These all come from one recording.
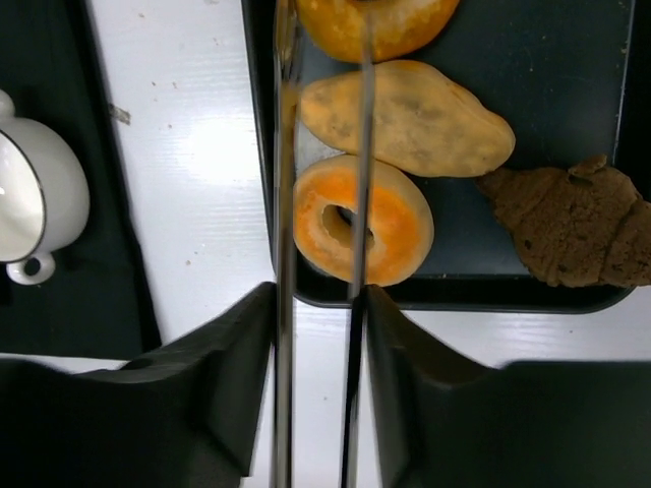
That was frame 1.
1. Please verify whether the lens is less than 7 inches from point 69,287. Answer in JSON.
{"answer": false}
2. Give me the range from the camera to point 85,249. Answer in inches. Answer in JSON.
{"answer_in": 13.2}
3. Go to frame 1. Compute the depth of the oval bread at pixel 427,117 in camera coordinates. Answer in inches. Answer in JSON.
{"answer_in": 8.7}
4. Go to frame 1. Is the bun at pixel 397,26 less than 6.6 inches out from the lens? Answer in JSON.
{"answer": false}
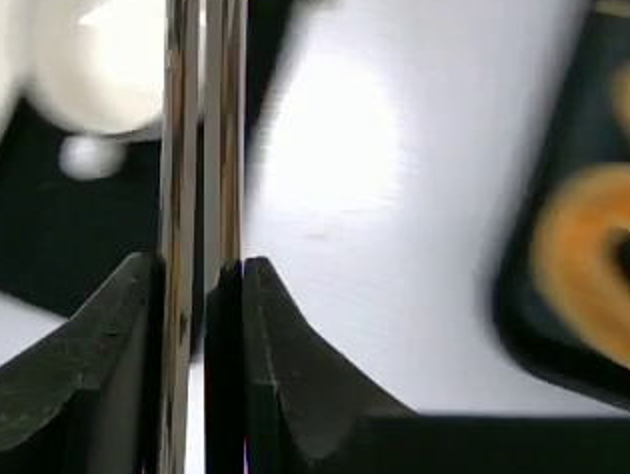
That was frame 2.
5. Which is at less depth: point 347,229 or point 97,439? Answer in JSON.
{"answer": "point 97,439"}
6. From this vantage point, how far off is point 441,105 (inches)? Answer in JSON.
{"answer_in": 15.7}
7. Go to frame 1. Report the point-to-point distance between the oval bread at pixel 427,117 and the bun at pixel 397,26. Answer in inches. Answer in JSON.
{"answer_in": 2.0}
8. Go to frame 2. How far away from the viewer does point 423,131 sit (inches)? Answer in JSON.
{"answer_in": 15.8}
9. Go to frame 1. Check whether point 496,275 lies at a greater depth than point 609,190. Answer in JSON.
{"answer": true}
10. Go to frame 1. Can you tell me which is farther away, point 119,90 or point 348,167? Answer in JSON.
{"answer": "point 119,90"}
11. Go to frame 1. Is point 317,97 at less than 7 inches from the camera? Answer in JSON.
{"answer": false}
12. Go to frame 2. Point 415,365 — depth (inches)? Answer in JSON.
{"answer_in": 16.3}
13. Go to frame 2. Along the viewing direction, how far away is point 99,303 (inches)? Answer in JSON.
{"answer_in": 4.5}
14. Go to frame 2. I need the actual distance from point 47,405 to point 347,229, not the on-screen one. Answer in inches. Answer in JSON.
{"answer_in": 13.4}
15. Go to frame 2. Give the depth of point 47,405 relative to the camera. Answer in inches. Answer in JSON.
{"answer_in": 3.1}
